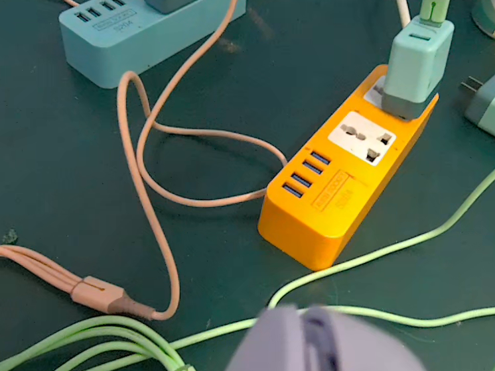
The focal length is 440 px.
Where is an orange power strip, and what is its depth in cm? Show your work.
Location: (320, 197)
Opposite edges: (310, 140), (383, 189)
Size in the image = sqrt((383 - 310)^2 + (189 - 140)^2) = 88 px
Real size: about 5.0 cm
Depth = focal length * real size / size in the image = 440 * 5.0 / 88 = 25.0 cm
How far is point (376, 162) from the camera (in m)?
0.262
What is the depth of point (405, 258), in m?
0.262
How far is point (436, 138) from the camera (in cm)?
32.6
